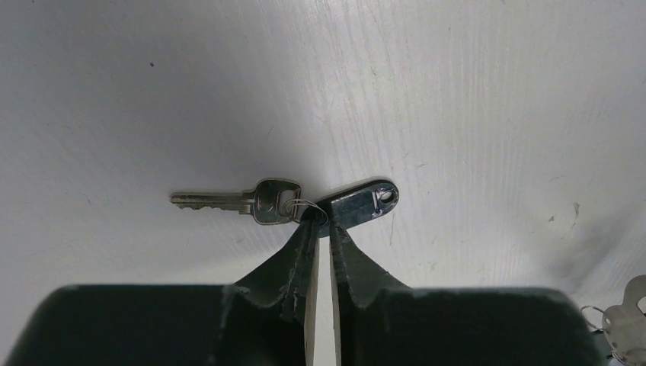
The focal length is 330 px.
Would the silver key near x=221, y=200 have to move rightward in the picture to reach its centre? Return JSON.

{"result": "yes"}

On a round trip from its current spot to the silver key near x=221, y=200 and back, does the gripper's return leg head left in the camera view? Return JSON.

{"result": "no"}

